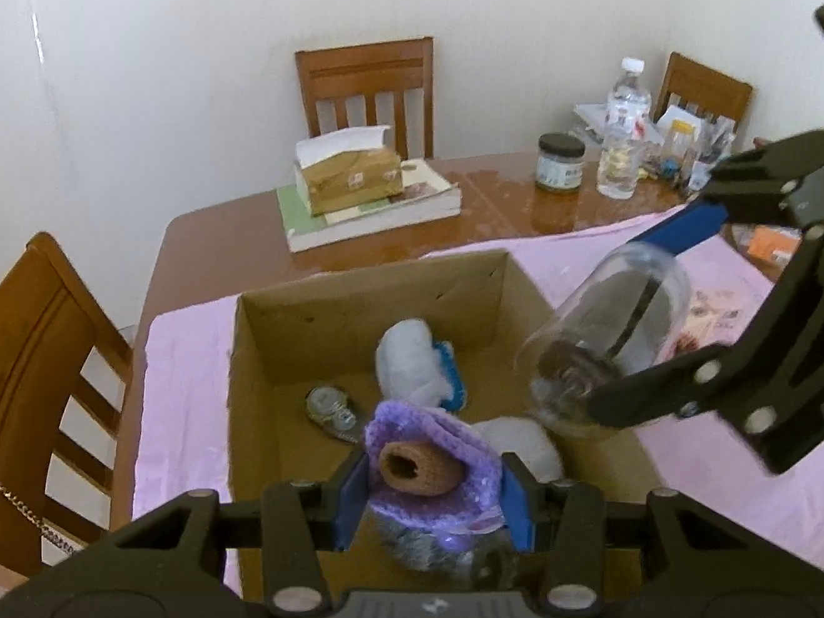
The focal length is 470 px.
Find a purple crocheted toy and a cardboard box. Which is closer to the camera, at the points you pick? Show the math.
Purple crocheted toy: at (431, 469), depth ≈ 13.2 cm
Cardboard box: at (371, 294), depth ≈ 36.1 cm
Comparison: 13.2 < 36.1
Closer: purple crocheted toy
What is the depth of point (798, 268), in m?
0.106
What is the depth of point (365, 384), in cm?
40.5
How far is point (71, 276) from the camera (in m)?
0.446
